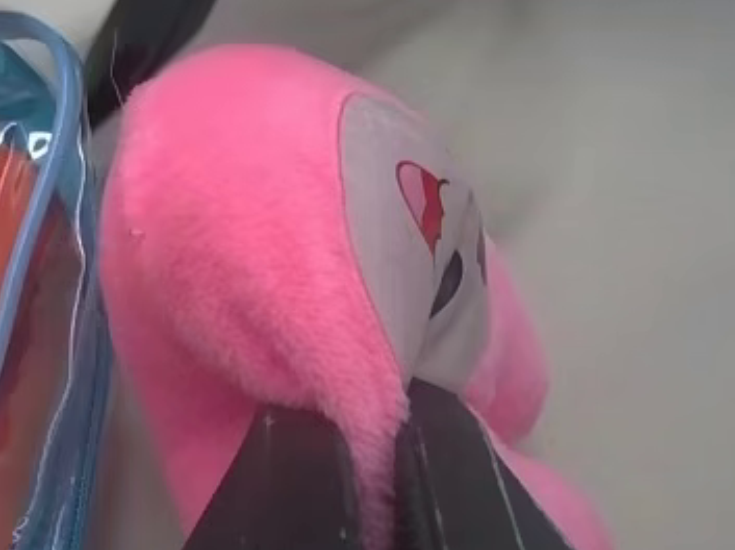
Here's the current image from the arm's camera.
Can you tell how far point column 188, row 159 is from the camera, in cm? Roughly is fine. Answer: Point column 188, row 159 appears at a camera distance of 9 cm.
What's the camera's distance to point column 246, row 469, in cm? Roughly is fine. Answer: Point column 246, row 469 appears at a camera distance of 7 cm.
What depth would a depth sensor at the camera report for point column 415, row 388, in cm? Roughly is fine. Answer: Point column 415, row 388 sits 8 cm from the camera.
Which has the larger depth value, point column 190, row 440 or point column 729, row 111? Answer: Of point column 190, row 440 and point column 729, row 111, the more remote from the camera is point column 729, row 111.
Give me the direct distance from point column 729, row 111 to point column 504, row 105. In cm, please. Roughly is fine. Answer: The distance separating point column 729, row 111 and point column 504, row 105 is roughly 6 cm.
